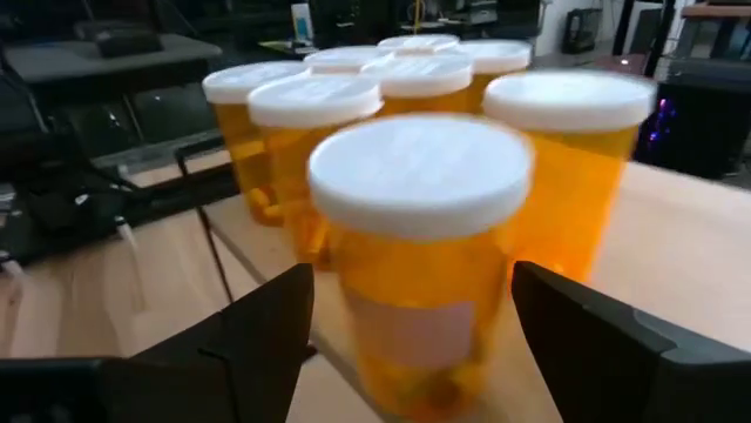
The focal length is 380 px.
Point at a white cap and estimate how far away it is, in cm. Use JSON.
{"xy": [418, 176], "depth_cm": 7.1}
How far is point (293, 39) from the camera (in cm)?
231.4
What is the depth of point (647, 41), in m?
3.210
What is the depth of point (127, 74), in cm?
70.3
